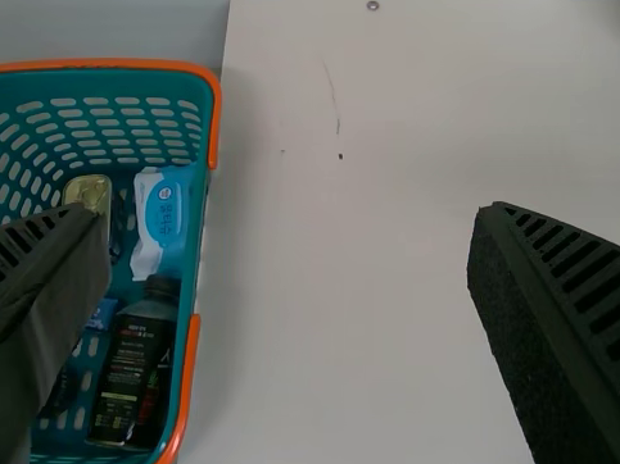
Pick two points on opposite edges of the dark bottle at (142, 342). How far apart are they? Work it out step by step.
Physical size ~ 16.1 cm
Edges: (122, 445), (156, 276)
Size in pixels = sqrt((156 - 122)**2 + (445 - 276)**2) = 172 px
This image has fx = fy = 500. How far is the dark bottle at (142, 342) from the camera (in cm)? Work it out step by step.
Depth = focal length * physical size / size in pixels = 500 * 16.1 / 172 = 46.8 cm
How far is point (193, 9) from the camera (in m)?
0.61
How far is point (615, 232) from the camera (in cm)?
46.6
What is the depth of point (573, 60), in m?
0.55
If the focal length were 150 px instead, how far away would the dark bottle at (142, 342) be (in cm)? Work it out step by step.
Depth = focal length * physical size / size in pixels = 150 * 16.1 / 172 = 14.0 cm
